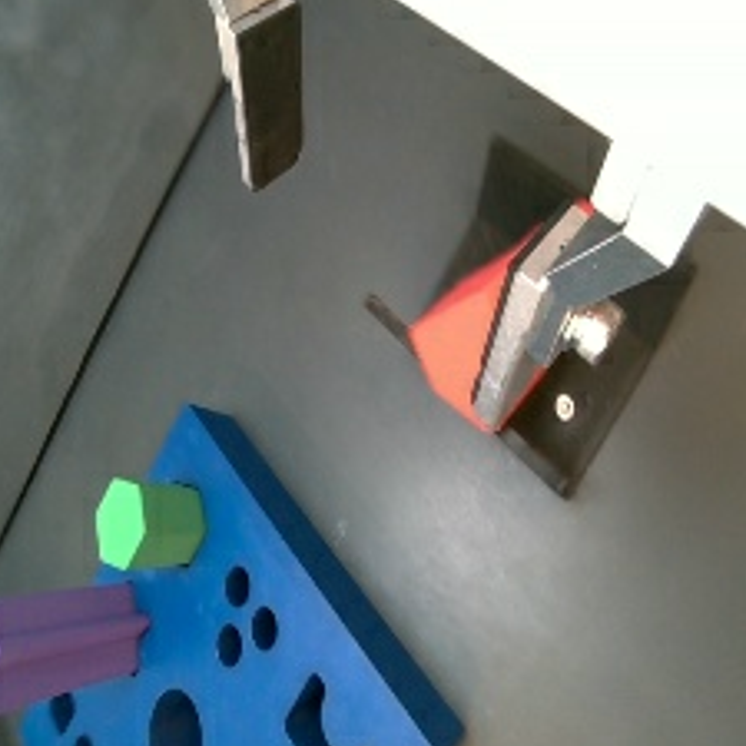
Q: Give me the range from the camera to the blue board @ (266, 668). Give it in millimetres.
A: 299 millimetres
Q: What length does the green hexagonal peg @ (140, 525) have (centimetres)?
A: 6.2 centimetres
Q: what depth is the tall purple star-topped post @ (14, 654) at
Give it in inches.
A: 10.3 inches
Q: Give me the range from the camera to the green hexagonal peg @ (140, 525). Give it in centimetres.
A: 29.1 centimetres
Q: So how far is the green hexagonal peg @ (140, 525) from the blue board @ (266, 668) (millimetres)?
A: 95 millimetres
